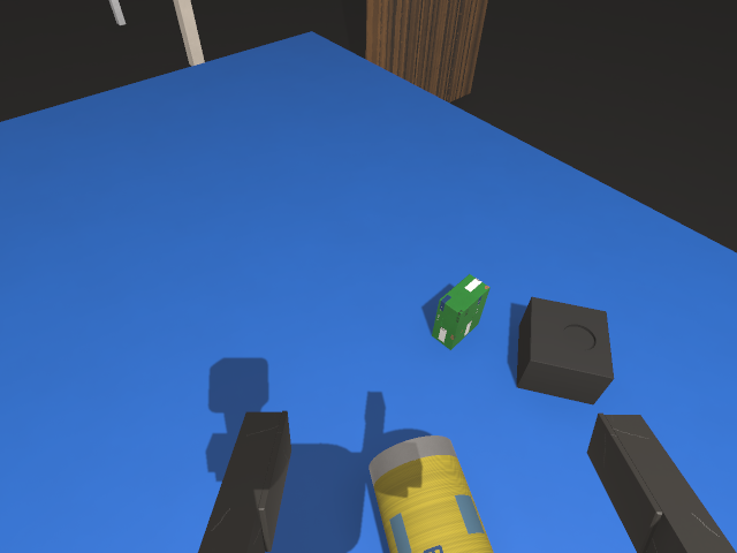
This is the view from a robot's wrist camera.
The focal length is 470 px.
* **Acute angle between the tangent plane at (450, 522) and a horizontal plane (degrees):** 9
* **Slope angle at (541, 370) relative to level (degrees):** 90
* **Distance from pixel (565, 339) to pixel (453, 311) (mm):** 107
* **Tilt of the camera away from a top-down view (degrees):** 42
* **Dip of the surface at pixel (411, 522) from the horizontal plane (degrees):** 34
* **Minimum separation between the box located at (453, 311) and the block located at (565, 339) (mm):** 42
